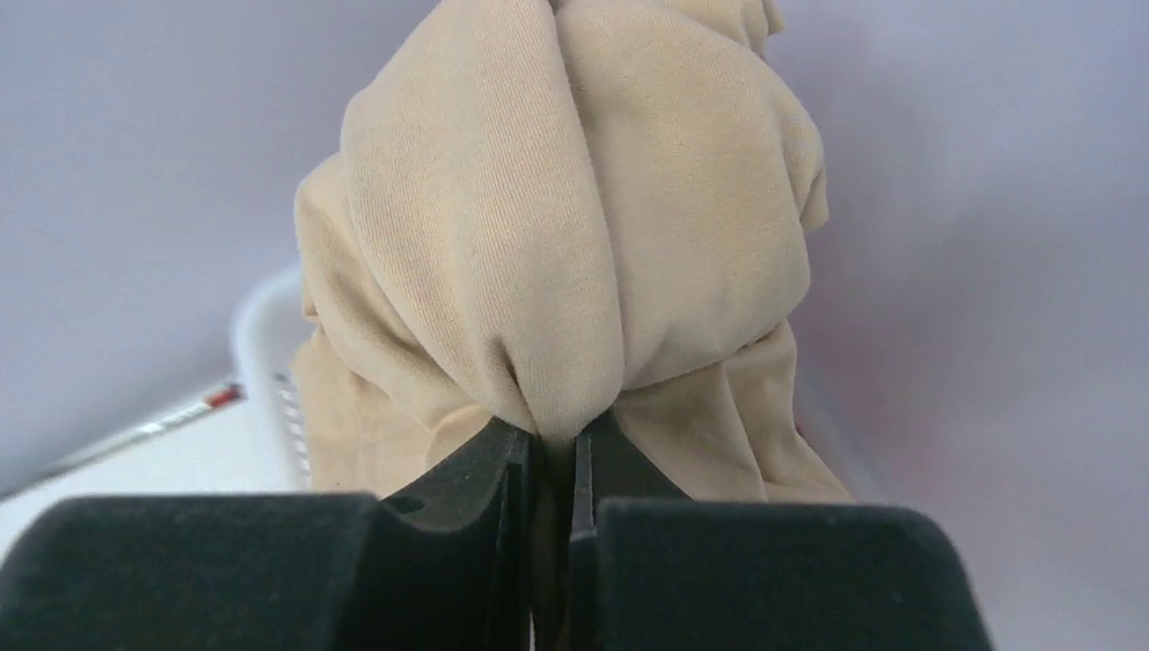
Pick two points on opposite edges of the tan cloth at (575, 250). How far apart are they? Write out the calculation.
Actual size ≈ 10.7 cm
Endpoints: (301, 250), (805, 250)
Size in pixels = 805 - 301 = 504 px
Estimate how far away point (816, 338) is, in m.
0.303
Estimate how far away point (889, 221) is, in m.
0.238
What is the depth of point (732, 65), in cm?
11.3
